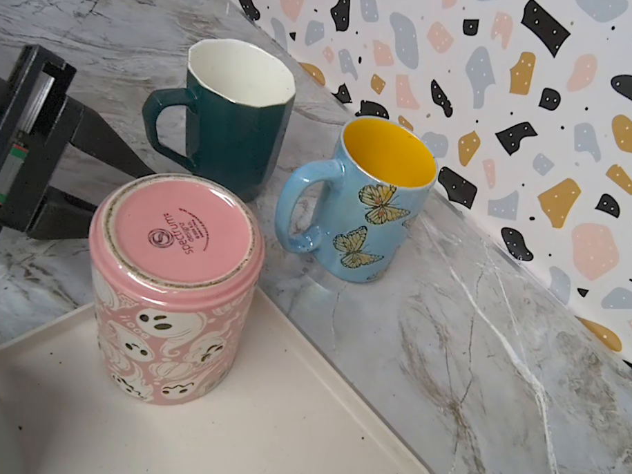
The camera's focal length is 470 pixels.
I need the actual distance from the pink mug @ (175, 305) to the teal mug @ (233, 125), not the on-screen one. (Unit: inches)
6.8 inches
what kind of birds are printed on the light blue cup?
they're butterflies, not birds
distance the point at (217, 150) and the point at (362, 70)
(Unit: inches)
11.6 inches
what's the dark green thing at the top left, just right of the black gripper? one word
mug
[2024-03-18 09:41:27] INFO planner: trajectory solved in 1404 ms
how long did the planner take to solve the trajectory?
it took 1404 ms.
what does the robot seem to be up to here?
it looks like it's moving mugs on or off a pale tray, with one upside down on it.
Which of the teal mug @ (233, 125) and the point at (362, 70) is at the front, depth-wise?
The teal mug @ (233, 125)
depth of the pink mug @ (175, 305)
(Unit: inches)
9.6 inches
